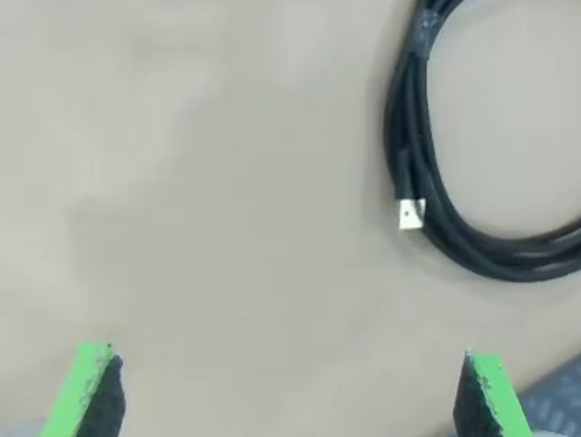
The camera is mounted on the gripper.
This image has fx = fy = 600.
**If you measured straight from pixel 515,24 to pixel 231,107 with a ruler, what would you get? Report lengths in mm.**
About 132 mm

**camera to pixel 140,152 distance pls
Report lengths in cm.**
About 23.8 cm

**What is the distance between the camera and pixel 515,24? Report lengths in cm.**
About 24.8 cm

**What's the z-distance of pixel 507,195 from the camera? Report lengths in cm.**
About 26.8 cm

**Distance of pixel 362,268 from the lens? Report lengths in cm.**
About 26.5 cm

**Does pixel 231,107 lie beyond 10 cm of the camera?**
Yes

